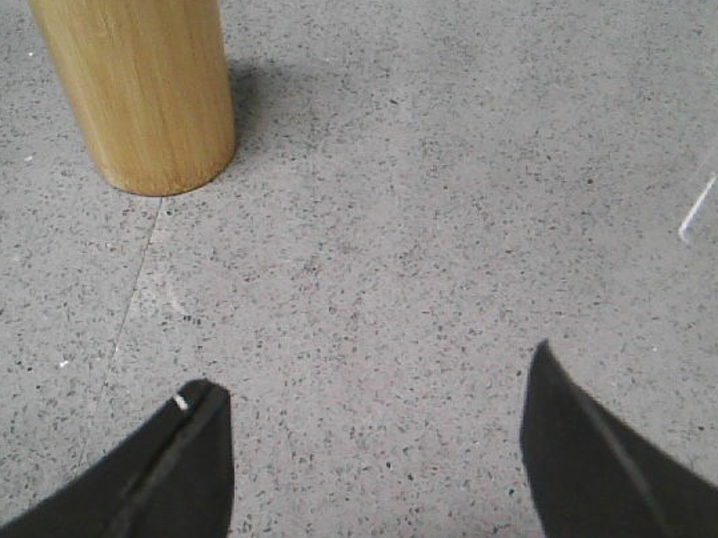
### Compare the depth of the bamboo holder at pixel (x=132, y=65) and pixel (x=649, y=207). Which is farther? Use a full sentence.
Between the bamboo holder at pixel (x=132, y=65) and pixel (x=649, y=207), the one lying at greater depth is pixel (x=649, y=207).

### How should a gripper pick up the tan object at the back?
Grip its sides gently and keep it upright.

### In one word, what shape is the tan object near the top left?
Cylindrical

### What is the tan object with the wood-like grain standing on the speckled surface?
It looks like the lower part of a wooden or bamboo container.

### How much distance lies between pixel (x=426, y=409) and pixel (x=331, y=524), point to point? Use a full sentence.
distance from pixel (x=426, y=409) to pixel (x=331, y=524) is roughly 63 mm

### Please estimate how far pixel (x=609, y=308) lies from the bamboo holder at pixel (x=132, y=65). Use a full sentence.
The actual distance between pixel (x=609, y=308) and the bamboo holder at pixel (x=132, y=65) is close to 250 mm.

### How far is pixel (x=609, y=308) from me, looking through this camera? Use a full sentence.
The estimated depth of pixel (x=609, y=308) from the camera is 326 mm.

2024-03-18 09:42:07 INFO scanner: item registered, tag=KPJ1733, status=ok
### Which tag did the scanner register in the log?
The scanner registered the tag KPJ1733.

